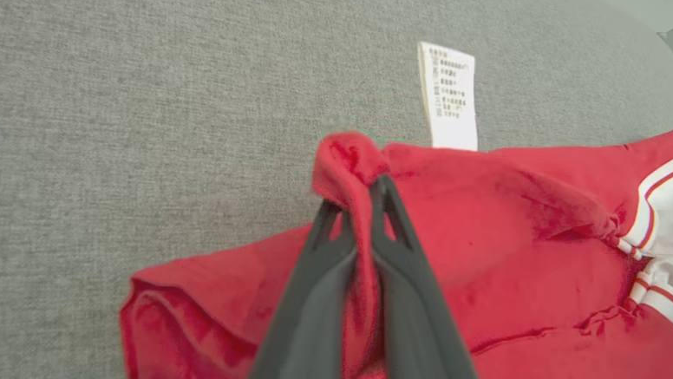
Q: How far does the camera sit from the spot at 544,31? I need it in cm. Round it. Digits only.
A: 35
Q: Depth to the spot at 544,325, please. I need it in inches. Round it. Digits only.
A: 9
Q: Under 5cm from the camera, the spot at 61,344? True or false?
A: false
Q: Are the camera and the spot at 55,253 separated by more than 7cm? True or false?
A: true
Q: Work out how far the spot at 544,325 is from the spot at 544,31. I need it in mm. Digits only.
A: 249
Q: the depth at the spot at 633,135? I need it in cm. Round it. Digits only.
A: 36
